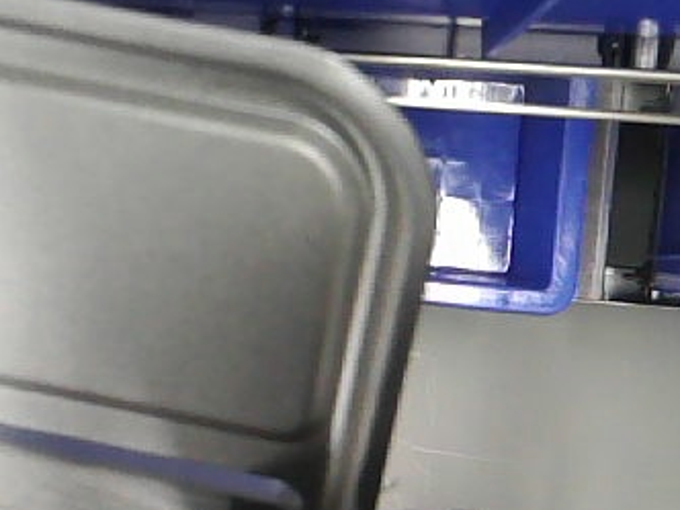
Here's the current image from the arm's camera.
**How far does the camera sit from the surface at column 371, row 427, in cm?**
about 11.8 cm

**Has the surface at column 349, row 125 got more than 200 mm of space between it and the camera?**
no

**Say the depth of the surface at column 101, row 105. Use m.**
about 0.120 m

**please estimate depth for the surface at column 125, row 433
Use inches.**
about 4.9 in

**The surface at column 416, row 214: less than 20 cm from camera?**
yes

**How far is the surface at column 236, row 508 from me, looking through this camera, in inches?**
about 4.7 in

